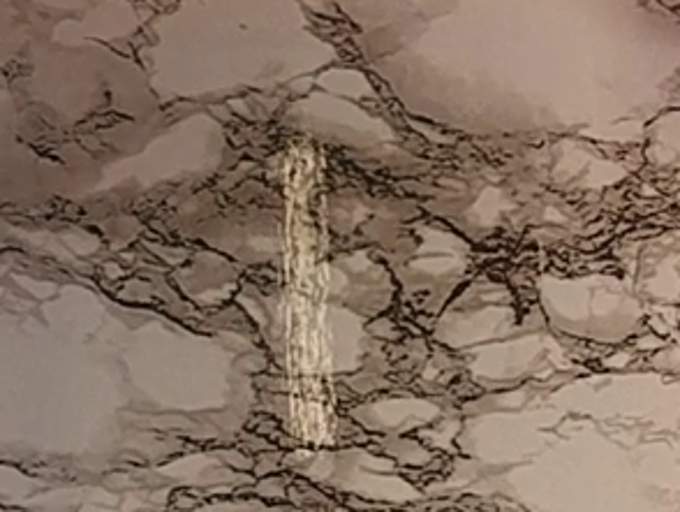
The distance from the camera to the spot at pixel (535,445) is 24.0 cm.
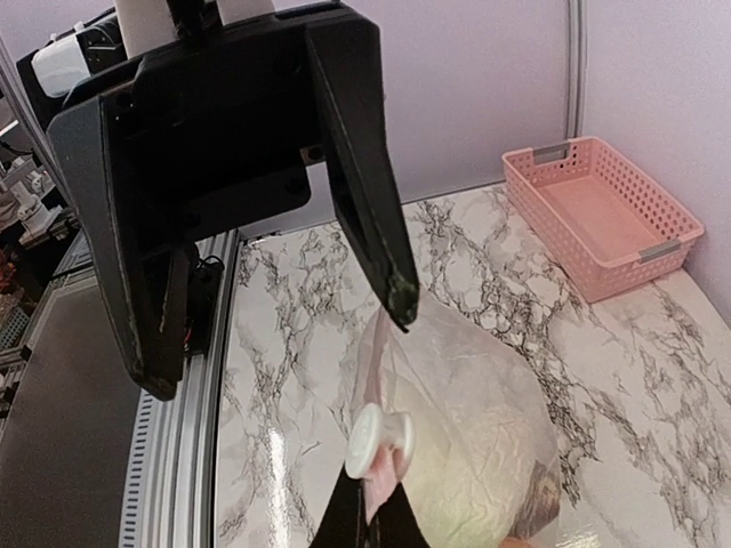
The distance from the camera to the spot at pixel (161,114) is 9.9 cm.
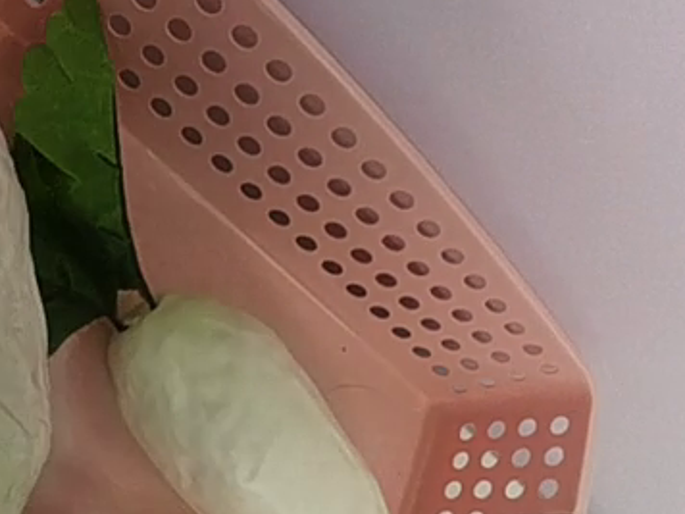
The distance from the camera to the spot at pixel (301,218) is 23.6 cm.
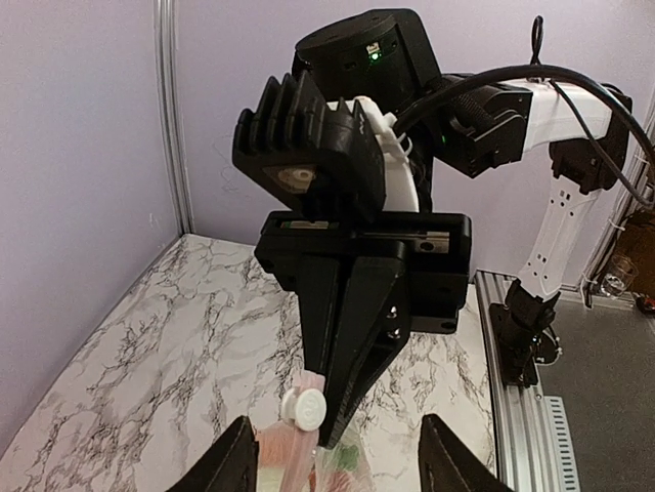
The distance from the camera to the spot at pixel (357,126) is 8.5 cm.
